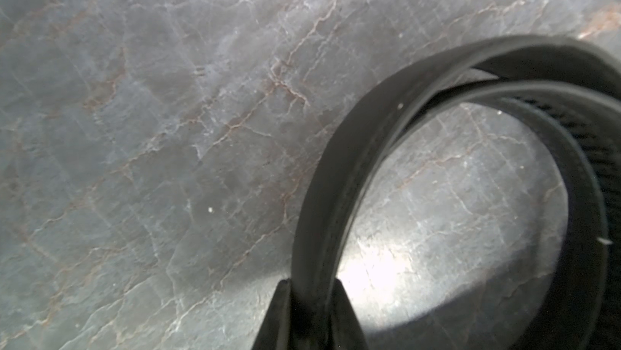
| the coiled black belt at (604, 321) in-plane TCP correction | right 150 mm, down 45 mm |
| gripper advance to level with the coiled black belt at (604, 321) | 15 mm |
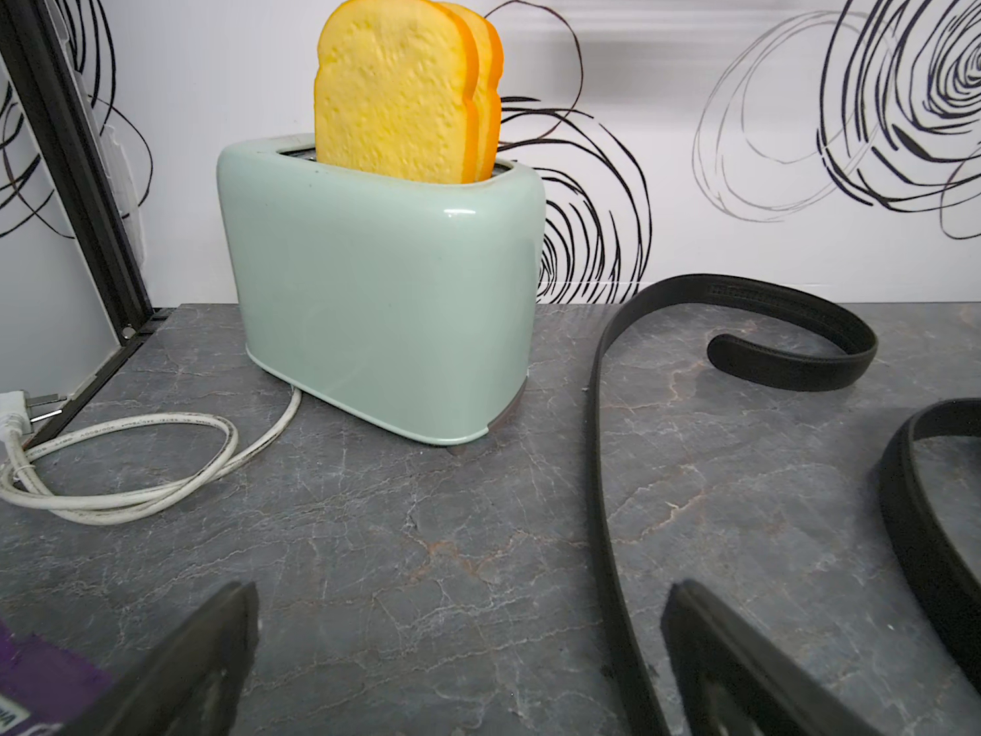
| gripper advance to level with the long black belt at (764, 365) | 262 mm |
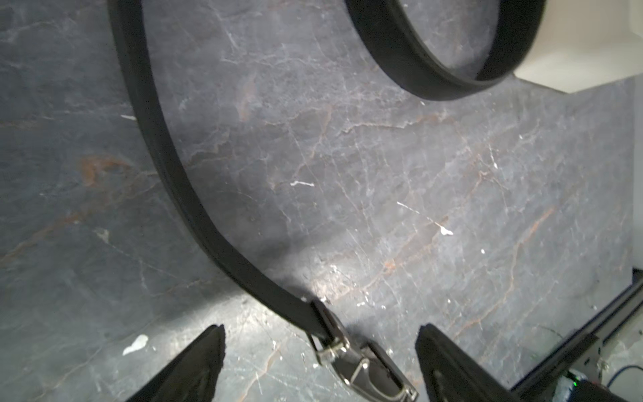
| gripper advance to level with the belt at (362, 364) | 8 mm |
